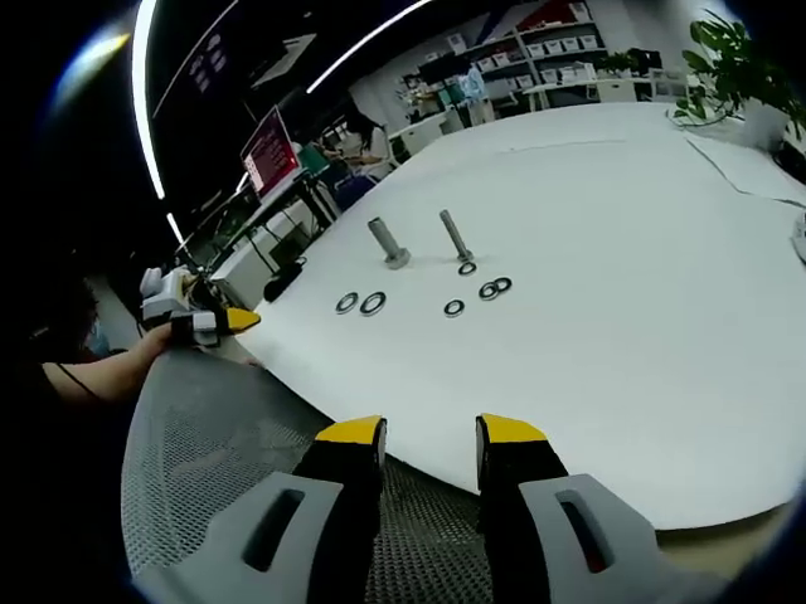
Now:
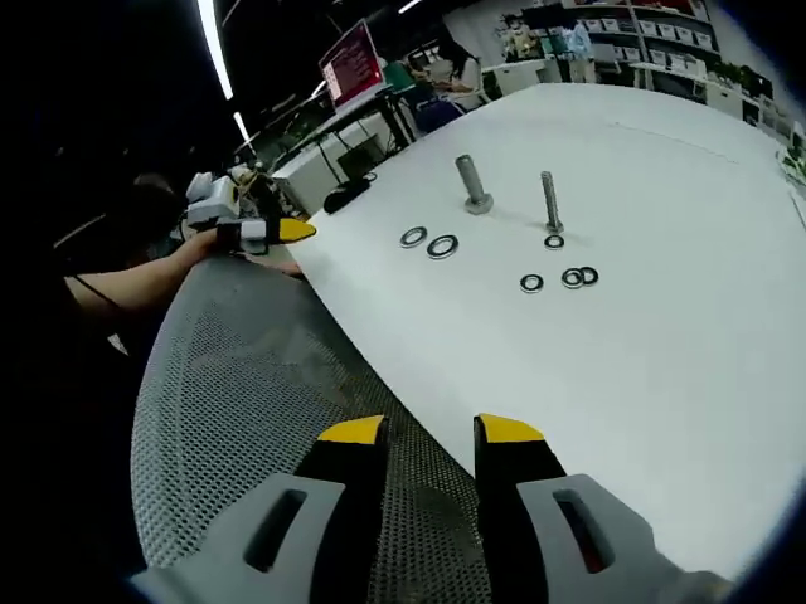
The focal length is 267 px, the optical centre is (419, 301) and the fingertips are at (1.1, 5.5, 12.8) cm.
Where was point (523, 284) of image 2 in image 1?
[447, 310]
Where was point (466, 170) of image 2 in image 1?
[378, 230]
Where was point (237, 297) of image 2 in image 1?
[200, 391]
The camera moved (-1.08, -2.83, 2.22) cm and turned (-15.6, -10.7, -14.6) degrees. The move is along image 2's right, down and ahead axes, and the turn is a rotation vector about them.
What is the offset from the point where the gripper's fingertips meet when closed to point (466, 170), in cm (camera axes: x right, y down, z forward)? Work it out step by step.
In image 1: (378, 230)
Lens distortion: too large to triangulate
Depth by eye ≈ 25.6 cm
Right of the camera ≈ 5.0 cm
Down from the camera ≈ -13.9 cm
Offset = (right, down, depth) − fingertips = (5.0, -13.9, 25.6) − (1.1, 5.5, 12.8) = (3.9, -19.4, 12.8) cm
Between the fingers? no
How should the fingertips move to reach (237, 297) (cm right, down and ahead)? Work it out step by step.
In image 1: (200, 391)
Lens distortion: too large to triangulate
Depth by eye ≈ 24.0 cm
Right of the camera ≈ -19.6 cm
Down from the camera ≈ -0.4 cm
Offset = (right, down, depth) − fingertips = (-19.6, -0.4, 24.0) − (1.1, 5.5, 12.8) = (-20.7, -5.9, 11.2) cm
Between the fingers? no
